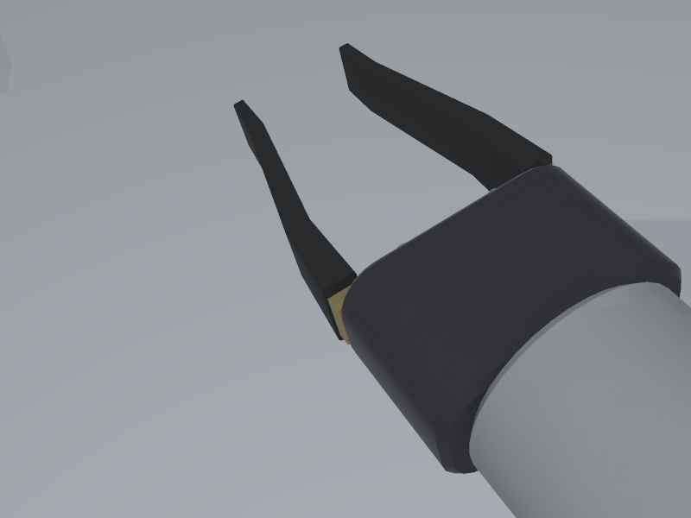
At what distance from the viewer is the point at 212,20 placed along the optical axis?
2.318 feet

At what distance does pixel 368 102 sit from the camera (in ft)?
1.160

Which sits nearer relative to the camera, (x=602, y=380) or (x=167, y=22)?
(x=602, y=380)

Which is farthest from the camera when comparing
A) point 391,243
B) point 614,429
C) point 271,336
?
point 391,243

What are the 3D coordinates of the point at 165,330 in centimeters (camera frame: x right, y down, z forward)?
(-11.1, 4.4, 54.9)

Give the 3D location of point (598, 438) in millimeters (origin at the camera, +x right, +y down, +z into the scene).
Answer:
(59, 42, 207)

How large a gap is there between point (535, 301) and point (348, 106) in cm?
43.2

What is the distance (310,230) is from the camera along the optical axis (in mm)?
290

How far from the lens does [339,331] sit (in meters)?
0.289

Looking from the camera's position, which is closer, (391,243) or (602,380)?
(602,380)

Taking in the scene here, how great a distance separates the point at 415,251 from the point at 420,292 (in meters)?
0.015

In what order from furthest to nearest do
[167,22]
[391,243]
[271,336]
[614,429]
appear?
1. [167,22]
2. [391,243]
3. [271,336]
4. [614,429]

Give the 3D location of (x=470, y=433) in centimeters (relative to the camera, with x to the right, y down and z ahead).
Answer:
(3.4, 4.8, 24.4)

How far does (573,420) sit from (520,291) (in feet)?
0.152

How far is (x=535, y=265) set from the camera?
25.2 cm

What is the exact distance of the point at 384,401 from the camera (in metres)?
0.524

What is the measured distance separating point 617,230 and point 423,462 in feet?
0.913

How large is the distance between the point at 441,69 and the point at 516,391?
0.489 metres

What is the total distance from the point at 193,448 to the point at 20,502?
97mm

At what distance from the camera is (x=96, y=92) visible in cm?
66.1

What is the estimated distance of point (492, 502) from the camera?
490 mm

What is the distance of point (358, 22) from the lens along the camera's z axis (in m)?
0.706

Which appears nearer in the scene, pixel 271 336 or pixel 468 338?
pixel 468 338
